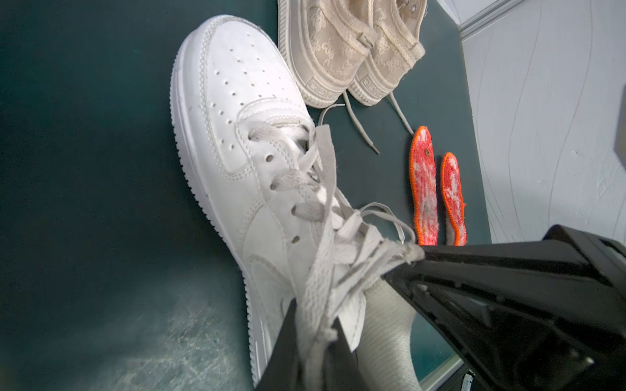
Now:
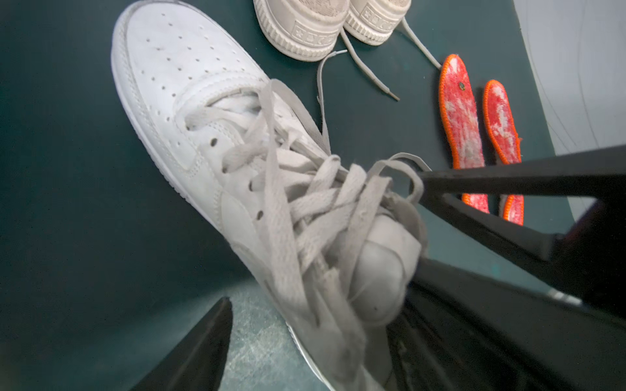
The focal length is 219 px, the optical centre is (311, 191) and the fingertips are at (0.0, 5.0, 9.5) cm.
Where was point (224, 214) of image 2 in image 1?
[255, 226]
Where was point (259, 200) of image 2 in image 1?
[298, 225]
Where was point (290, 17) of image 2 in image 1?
[309, 73]
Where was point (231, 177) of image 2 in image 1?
[278, 195]
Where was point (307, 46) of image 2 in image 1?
[317, 96]
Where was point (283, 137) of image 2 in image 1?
[318, 175]
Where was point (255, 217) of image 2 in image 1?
[290, 239]
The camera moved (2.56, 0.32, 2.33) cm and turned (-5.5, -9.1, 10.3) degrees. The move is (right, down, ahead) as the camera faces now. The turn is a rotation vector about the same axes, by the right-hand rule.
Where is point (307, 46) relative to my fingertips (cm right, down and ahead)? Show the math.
In image 1: (317, 96)
Lens distortion: small
Corrected for the turn = (317, 96) rotated by (5.5, 9.1, -10.3) degrees = (333, 66)
Shift in x = 333 - 307 = 26 px
Pixels from centre = 333 - 311 = 22 px
Depth = (focal length × move right - pixels from centre × move ahead) / shift = (219 × 2.56 - 22 × 2.33) / 26 = (560.64 - 51.26) / 26 = 509.38 / 26 = 19.6 cm
Right of the camera ≈ -0.3 cm
Down from the camera ≈ -12.1 cm
From the fingertips = (right, down, depth) - fingertips = (-0.3, -12.1, 19.6) - (0.0, 5.0, 9.5) = (-0.3, -17.1, 10.1) cm
If I closed now, would that point be between the fingertips? no
